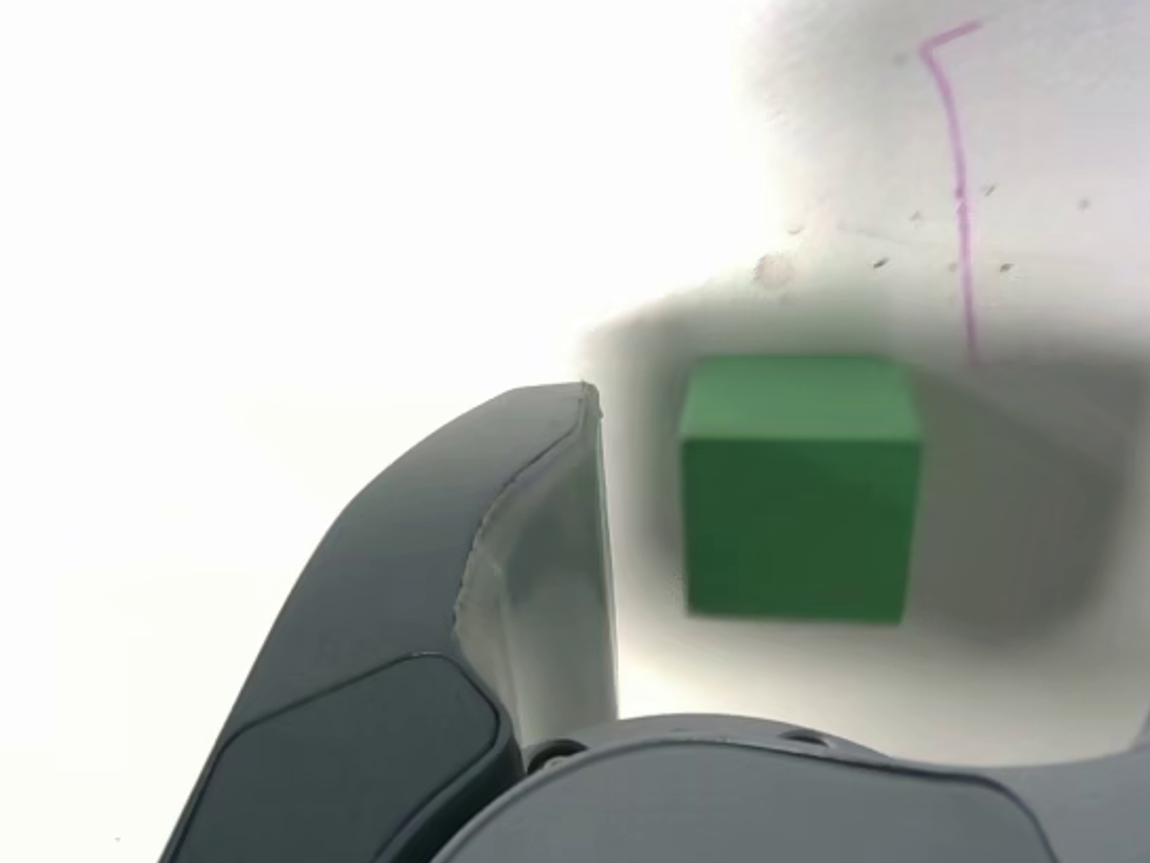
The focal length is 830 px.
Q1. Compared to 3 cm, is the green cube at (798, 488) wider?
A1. Yes

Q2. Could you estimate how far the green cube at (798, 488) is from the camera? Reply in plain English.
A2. Seen from the camera, the green cube at (798, 488) lies at a depth of 5.6 in.

